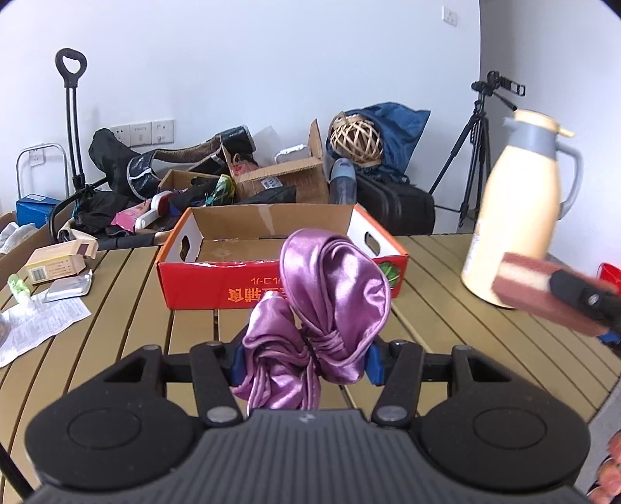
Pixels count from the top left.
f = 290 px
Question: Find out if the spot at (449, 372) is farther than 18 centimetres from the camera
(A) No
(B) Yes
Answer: A

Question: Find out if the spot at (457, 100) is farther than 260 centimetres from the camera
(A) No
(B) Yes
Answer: A

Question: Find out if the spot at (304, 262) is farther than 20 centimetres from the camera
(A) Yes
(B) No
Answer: B

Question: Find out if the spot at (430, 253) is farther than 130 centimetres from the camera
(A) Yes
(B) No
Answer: B

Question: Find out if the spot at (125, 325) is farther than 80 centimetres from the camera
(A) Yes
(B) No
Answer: B

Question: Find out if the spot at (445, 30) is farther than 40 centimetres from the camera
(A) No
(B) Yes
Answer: B

